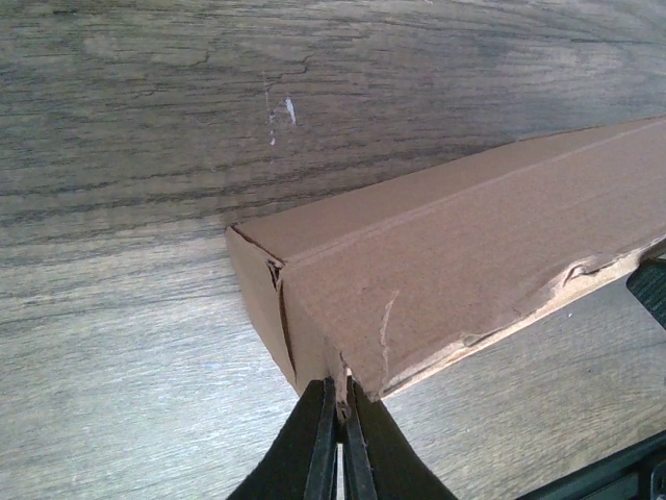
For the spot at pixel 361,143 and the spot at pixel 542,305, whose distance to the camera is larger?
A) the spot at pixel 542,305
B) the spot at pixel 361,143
B
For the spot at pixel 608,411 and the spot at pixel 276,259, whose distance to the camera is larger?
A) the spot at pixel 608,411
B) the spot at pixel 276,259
A
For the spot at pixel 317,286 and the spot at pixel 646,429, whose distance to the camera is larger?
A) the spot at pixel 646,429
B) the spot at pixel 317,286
A
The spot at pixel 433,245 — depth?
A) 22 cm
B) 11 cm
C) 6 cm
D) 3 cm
B
